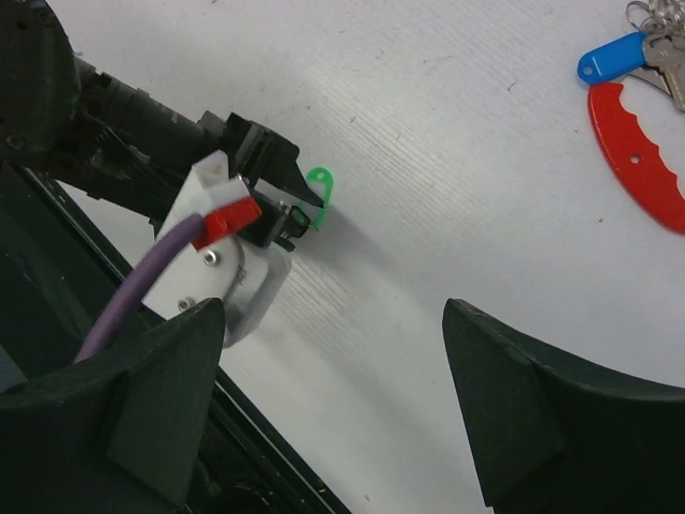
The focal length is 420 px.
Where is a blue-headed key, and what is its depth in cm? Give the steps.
Location: (614, 59)
Edge pixels: (607, 44), (620, 75)
Size in pixels = √((620 − 607)² + (75 − 44)²) = 34 px
Physical size ≈ 2.3 cm
Distance = focal length × physical size / size in pixels = 420 × 2.3 / 34 = 28.4 cm
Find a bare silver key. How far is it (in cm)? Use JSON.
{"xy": [665, 50], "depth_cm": 27.2}
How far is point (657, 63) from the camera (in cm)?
27.3
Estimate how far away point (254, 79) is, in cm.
34.7
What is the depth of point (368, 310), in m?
0.322
